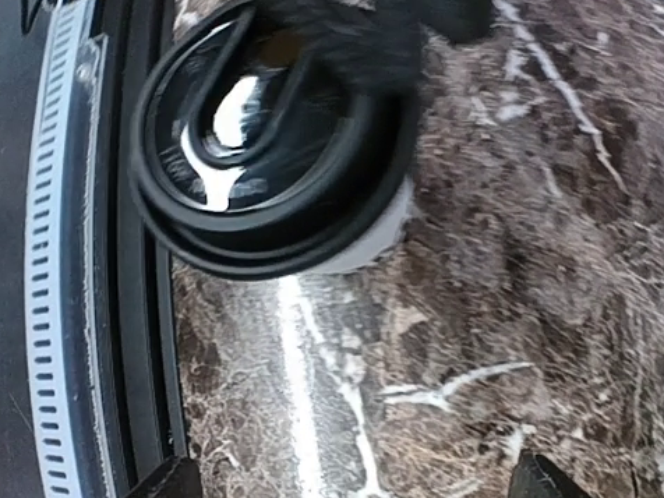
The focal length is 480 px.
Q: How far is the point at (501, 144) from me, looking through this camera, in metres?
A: 0.222 metres
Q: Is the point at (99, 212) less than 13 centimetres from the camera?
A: nope
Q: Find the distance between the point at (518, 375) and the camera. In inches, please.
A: 8.0 inches
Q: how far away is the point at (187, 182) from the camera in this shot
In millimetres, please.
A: 121 millimetres
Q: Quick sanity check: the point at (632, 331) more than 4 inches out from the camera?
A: yep
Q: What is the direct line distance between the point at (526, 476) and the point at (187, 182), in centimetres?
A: 10.9 centimetres
